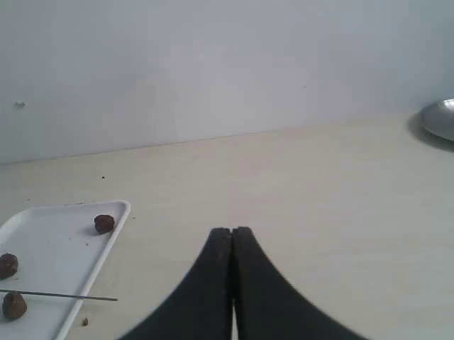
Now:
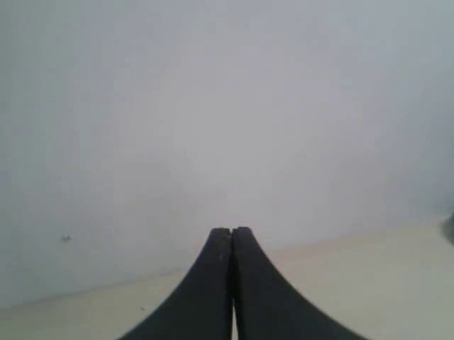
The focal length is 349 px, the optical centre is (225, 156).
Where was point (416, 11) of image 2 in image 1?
out of view
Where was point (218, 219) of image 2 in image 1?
[186, 95]
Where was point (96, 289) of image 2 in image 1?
[57, 157]
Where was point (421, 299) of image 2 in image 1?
[377, 180]
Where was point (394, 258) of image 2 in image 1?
[358, 144]
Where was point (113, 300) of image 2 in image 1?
[75, 168]
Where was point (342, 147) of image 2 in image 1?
[328, 25]
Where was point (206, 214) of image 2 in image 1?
[174, 88]
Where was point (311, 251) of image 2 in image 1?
[278, 135]
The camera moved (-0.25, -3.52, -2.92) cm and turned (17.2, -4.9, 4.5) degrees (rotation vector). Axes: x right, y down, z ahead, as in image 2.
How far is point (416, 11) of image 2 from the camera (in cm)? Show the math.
Same point in image 1: out of view, so can't triangulate
Depth ≈ 54.6 cm
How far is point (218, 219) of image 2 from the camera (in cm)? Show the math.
Same point in image 1: (186, 95)
Lens distortion: small
Corrected for the turn = (186, 95) rotated by (-17.2, 4.9, -4.5) degrees = (216, 203)
Parallax in y = 203 - 219 = -16 px
Pixels from centre = 203 - 156 = 47 px
Depth = (focal length × move down - pixels from centre × move ahead) / parallax = (349 × (-3.52) - 47 × (-2.92)) / (-16) = (-1228.48 - (-137.24)) / (-16) = -1091.24 / (-16) = 68.2 cm
